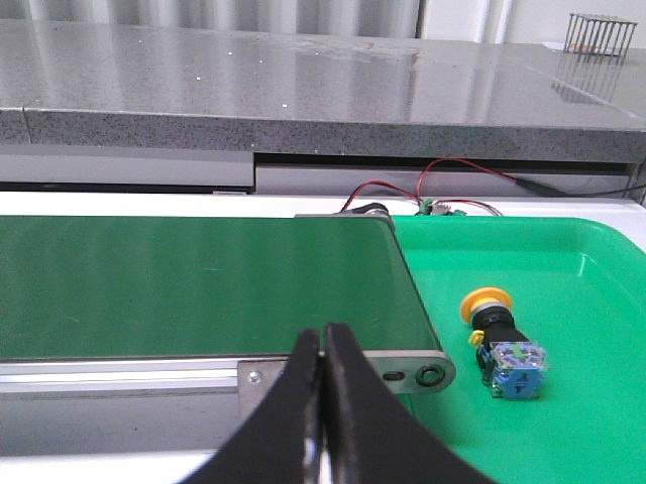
> Which way should the camera pan to bring the button at (502,344) to the centre of the view, right or left? Format: JSON
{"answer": "right"}
> In the camera image, does the button at (502,344) fail to be on the gripper's left? Format: JSON
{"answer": "yes"}
